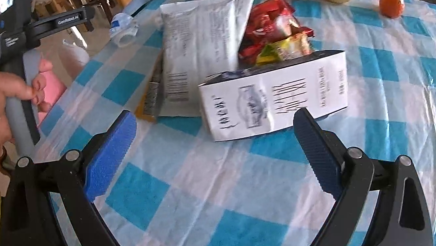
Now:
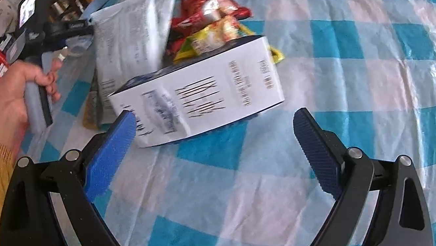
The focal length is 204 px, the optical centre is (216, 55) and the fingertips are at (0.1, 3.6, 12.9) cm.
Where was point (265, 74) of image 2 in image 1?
[340, 82]
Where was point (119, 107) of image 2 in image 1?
[208, 98]
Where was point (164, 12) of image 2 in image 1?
[241, 18]
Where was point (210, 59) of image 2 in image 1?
[306, 63]
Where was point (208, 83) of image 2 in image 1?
[300, 84]
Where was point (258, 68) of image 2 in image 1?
[338, 76]
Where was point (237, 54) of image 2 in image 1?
[325, 63]
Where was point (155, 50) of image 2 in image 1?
[233, 52]
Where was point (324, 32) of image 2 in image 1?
[369, 58]
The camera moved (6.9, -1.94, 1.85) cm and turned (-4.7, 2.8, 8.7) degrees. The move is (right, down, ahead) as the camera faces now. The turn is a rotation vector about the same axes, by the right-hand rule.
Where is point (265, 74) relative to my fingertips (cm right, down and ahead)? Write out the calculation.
In image 1: (340, 82)
Lens distortion: too large to triangulate
Depth ≈ 14.4 cm
Right of the camera = (x − centre x) × depth ÷ focal length = (265 − 216) × 14.4 ÷ 204 = 3.5 cm
Down from the camera = (y − centre y) × depth ÷ focal length = (74 − 55) × 14.4 ÷ 204 = 1.3 cm
Offset = (right, down, depth) − fingertips = (3.5, 1.3, 14.4) − (0.1, 3.6, 12.9) = (3.4, -2.3, 1.5) cm
Would the fingertips close on that exact spot? no
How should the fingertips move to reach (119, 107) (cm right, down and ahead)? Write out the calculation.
In image 1: (208, 98)
Lens distortion: too large to triangulate
Depth ≈ 14.7 cm
Right of the camera ≈ -7.9 cm
Down from the camera ≈ 4.1 cm
Offset = (right, down, depth) − fingertips = (-7.9, 4.1, 14.7) − (0.1, 3.6, 12.9) = (-8.0, 0.5, 1.8) cm
Would the fingertips close on that exact spot? no
